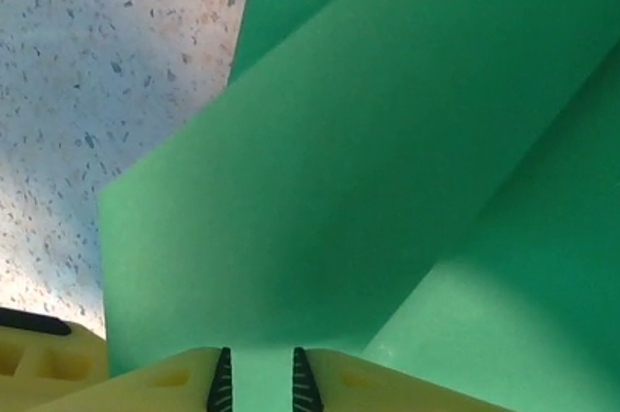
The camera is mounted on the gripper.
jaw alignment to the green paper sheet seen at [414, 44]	23 mm to the right; 47 mm up
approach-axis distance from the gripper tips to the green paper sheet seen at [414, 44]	22 mm
